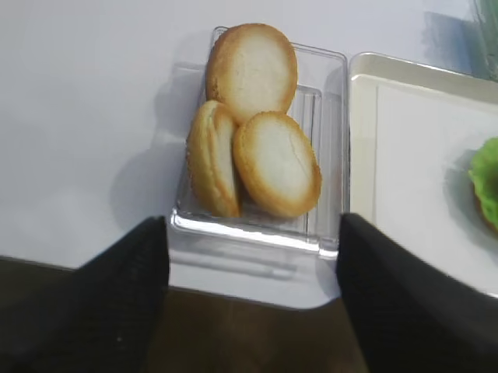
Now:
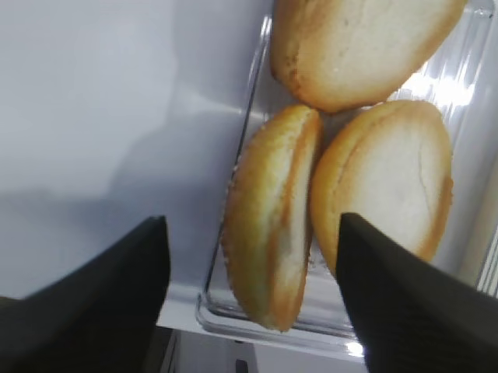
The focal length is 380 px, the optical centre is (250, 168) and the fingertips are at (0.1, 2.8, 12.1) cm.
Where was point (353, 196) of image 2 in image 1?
[254, 143]
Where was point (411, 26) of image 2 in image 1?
[272, 85]
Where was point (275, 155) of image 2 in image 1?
[204, 116]
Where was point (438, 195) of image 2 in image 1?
[310, 170]
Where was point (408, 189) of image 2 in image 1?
[288, 155]
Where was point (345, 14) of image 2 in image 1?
[236, 68]
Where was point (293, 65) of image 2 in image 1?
[216, 90]
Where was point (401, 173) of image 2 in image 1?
[281, 146]
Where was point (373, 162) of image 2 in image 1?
[262, 131]
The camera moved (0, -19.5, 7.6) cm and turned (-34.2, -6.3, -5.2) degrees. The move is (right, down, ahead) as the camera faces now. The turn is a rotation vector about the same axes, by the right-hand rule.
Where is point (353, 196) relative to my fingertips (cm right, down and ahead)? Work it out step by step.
Same point in image 1: (254, 143)
Lens distortion: small
Without the rotation = (254, 143) rotated by (34.2, 6.3, 5.2) degrees = (320, -127)
Disparity in y = -127 - 196 = -323 px
Pixels from centre = -127 - 168 = -295 px
Depth = (focal length * move down - pixels from centre * move ahead) / disparity = (380 * (-19.5) - (-295) * 7.6) / (-323) = (-7410 - (-2242)) / (-323) = -5168 / (-323) = 16.0 cm
Right of the camera = (x - centre x) * depth / focal length = (353 - 250) * 16.0 / 380 = 4.3 cm
Down from the camera = (y - centre y) * depth / focal length = (196 - 168) * 16.0 / 380 = 1.2 cm
Offset = (right, down, depth) - fingertips = (4.3, 1.2, 16.0) - (0.1, 2.8, 12.1) = (4.2, -1.6, 3.9) cm
If I closed now, would that point be between the fingertips? no
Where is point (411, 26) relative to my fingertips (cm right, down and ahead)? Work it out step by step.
Same point in image 1: (272, 85)
Lens distortion: small
Without the rotation = (272, 85) rotated by (34.2, 6.3, 5.2) degrees = (359, -231)
Disparity in y = -231 - 26 = -257 px
Pixels from centre = -231 - 168 = -399 px
Depth = (focal length * move down - pixels from centre * move ahead) / disparity = (380 * (-19.5) - (-399) * 7.6) / (-257) = (-7410 - (-3032.4)) / (-257) = -4377.6 / (-257) = 17.0 cm
Right of the camera = (x - centre x) * depth / focal length = (411 - 250) * 17.0 / 380 = 7.2 cm
Down from the camera = (y - centre y) * depth / focal length = (26 - 168) * 17.0 / 380 = -6.4 cm
Offset = (right, down, depth) - fingertips = (7.2, -6.4, 17.0) - (0.1, 2.8, 12.1) = (7.1, -9.2, 4.9) cm
If I closed now, would that point be between the fingertips? no
